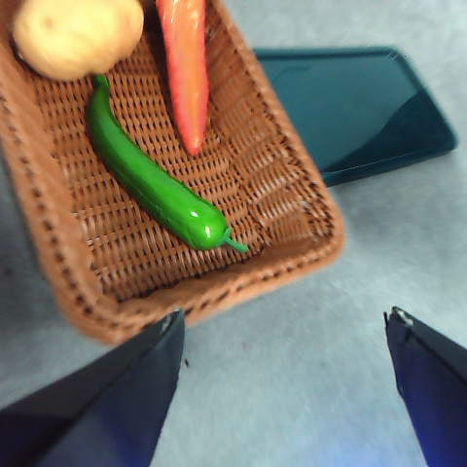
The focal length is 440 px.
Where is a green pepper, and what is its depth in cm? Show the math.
Location: (155, 186)
Edges: (88, 102), (214, 248)
Size in pixels = √((214 - 88)² + (248 - 102)²) = 193 px
Physical size ≈ 14.0 cm
Distance = focal length · physical size / size in pixels = 440 · 14.0 / 193 = 31.9 cm
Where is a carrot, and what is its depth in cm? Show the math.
Location: (188, 68)
Edges: (168, 78), (207, 76)
Size in pixels = √((207 - 168)² + (78 - 76)²) = 39 px
Physical size ≈ 3.0 cm
Distance = focal length · physical size / size in pixels = 440 · 3.0 / 39 = 33.8 cm
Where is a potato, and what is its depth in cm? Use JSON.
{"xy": [77, 33], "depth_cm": 29.6}
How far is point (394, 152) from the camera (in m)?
0.490
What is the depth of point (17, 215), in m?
0.287
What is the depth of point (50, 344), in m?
0.264
